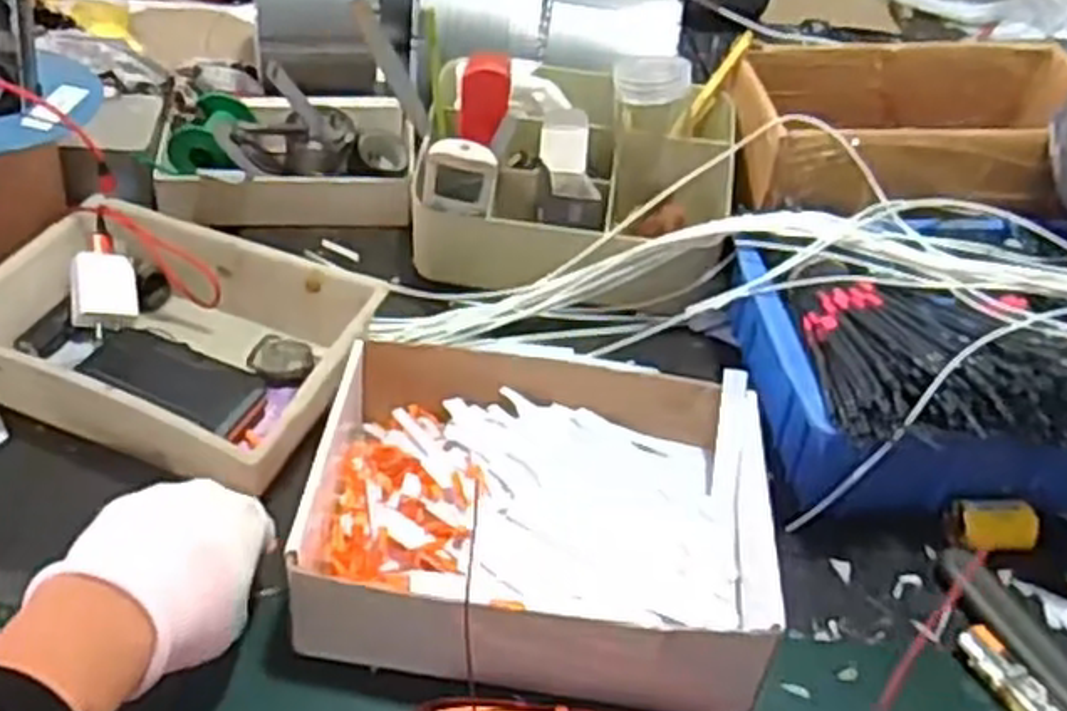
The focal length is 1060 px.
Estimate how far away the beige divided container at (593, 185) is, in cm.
79.7
